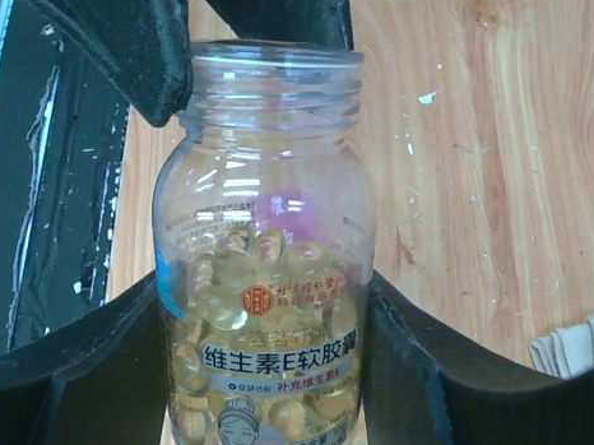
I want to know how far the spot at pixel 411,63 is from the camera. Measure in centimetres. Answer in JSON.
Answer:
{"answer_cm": 36.8}
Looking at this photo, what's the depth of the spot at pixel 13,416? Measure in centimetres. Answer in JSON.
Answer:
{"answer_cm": 5.7}
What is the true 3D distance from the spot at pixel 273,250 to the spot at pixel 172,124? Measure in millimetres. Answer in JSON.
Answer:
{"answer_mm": 304}
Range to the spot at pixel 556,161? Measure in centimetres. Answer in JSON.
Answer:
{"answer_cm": 33.6}
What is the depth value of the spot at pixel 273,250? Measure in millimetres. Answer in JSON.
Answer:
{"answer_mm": 92}
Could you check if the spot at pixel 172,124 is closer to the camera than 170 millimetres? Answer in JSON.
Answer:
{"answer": false}
